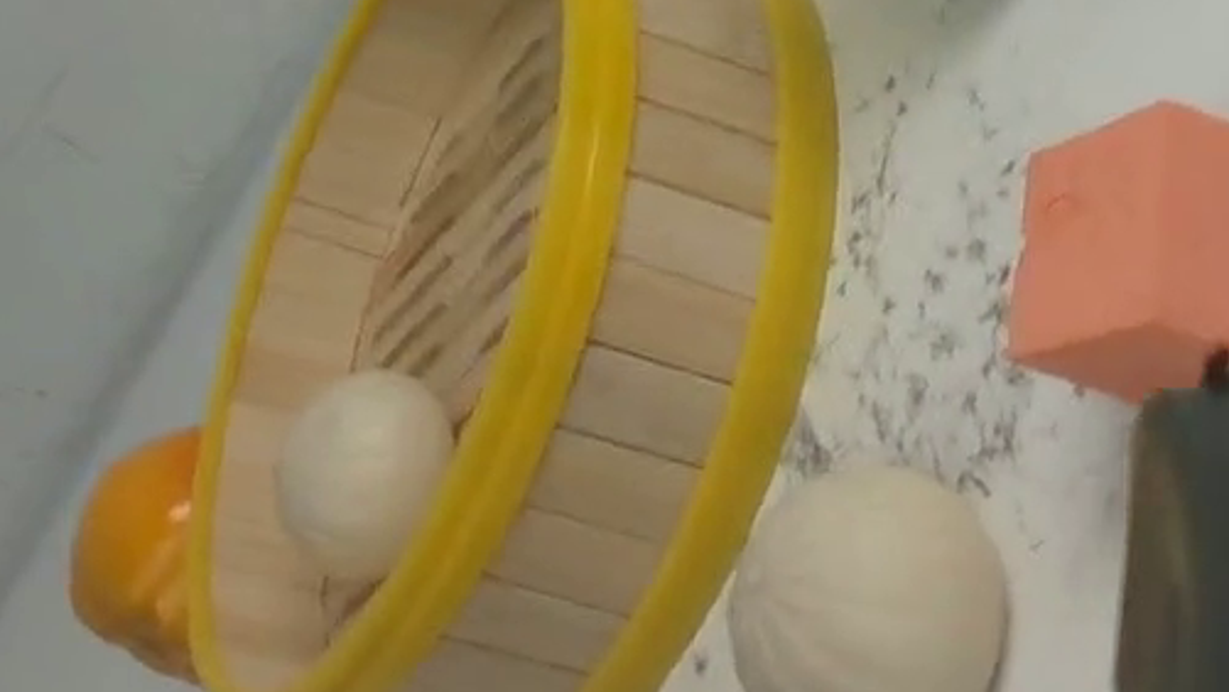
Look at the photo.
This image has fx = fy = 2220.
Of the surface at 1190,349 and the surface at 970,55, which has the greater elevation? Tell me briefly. Of the surface at 1190,349 and the surface at 970,55, the surface at 1190,349 is higher.
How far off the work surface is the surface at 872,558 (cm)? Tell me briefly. Measured up from the work surface, the surface at 872,558 is at 3.0 cm.
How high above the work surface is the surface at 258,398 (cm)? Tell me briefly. The surface at 258,398 is 5.2 cm above the work surface.
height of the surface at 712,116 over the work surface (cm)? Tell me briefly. Measured up from the work surface, the surface at 712,116 is at 3.0 cm.
